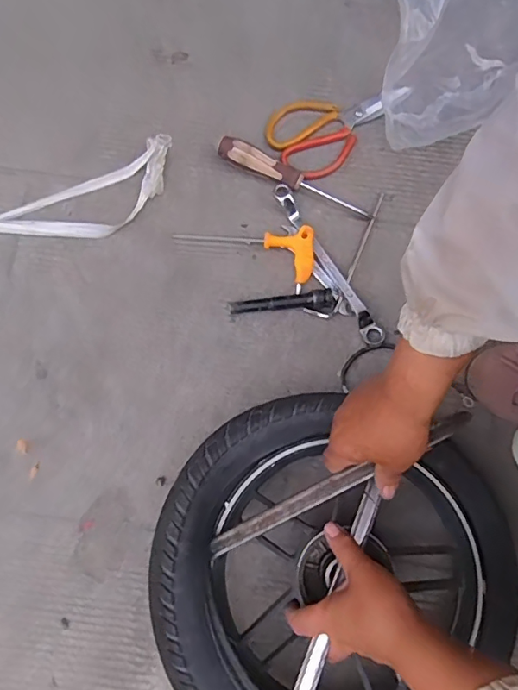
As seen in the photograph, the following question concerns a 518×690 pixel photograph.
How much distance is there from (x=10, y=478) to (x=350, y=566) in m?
0.373

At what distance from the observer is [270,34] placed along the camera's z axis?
0.665 metres

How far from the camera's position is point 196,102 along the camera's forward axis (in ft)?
2.157

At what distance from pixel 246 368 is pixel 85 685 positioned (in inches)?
14.43

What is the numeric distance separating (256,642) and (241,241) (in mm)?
450

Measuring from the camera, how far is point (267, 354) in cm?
58.6

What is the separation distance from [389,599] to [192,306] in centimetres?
37.1

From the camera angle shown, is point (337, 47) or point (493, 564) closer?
point (493, 564)

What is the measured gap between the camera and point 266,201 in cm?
62.6

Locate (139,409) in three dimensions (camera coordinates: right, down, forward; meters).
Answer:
(-0.136, 0.073, 0.566)

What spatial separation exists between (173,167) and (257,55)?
199mm

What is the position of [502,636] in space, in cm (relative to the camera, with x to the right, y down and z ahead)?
(22.4, 26.8, 45.7)

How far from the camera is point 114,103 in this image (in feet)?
2.142

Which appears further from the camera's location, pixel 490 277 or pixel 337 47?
pixel 337 47

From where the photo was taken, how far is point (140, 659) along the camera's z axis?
1.695 ft

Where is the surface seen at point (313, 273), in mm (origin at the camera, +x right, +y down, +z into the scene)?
(67, -87, 606)

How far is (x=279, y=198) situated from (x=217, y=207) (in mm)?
78

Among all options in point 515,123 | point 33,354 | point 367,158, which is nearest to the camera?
point 515,123

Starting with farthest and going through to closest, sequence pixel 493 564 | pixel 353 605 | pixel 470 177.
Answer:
pixel 493 564 → pixel 353 605 → pixel 470 177

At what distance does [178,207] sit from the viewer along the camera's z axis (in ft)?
2.041

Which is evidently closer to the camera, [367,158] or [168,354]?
[168,354]

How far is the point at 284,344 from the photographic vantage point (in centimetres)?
59.0

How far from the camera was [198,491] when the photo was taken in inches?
18.44
